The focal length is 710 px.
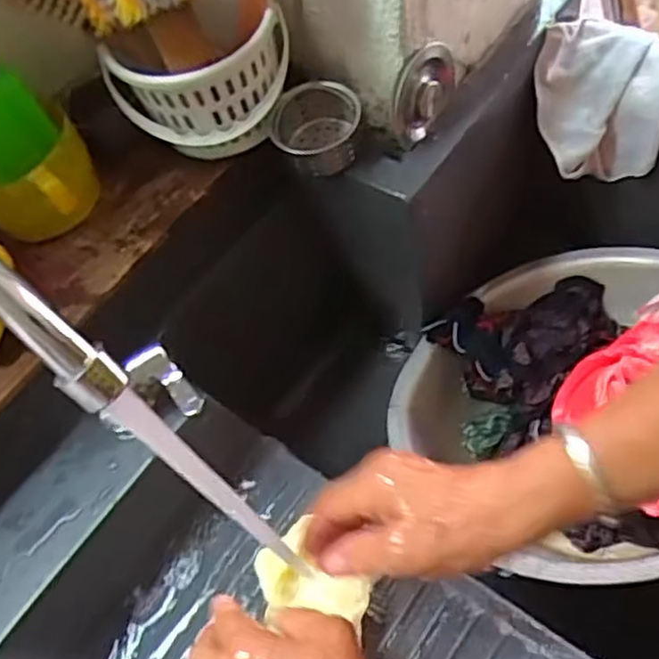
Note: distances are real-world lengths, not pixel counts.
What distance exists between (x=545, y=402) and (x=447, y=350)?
0.383 feet

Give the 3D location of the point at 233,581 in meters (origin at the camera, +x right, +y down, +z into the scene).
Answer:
(-0.074, 0.195, 0.561)

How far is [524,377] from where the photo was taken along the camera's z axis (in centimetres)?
65.0

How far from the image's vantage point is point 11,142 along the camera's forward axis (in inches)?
20.65

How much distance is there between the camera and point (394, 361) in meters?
0.790

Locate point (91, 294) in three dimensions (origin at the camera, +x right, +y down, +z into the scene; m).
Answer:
(-0.175, -0.026, 0.533)

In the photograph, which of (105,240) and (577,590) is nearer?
(577,590)

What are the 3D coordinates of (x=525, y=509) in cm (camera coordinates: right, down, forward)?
(10.1, 9.2, 35.7)

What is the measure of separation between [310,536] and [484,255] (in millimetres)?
524

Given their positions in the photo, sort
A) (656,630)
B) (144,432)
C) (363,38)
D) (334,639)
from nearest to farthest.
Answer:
(144,432), (334,639), (656,630), (363,38)

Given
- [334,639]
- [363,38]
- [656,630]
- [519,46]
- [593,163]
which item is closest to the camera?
[334,639]

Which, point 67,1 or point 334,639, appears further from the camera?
point 67,1

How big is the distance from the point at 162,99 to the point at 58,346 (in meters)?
0.297

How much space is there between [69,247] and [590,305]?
49.9 centimetres

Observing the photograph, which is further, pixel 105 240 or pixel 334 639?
pixel 105 240

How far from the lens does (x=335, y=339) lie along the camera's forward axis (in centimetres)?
76.0

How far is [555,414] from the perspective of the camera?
63.4 cm

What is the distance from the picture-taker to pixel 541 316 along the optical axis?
72.1 cm

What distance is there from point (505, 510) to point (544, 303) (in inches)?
16.22

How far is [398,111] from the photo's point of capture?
0.551 m

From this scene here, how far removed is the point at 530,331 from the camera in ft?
2.243

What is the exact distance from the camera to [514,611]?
472 mm

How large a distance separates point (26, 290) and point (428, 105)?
372 mm
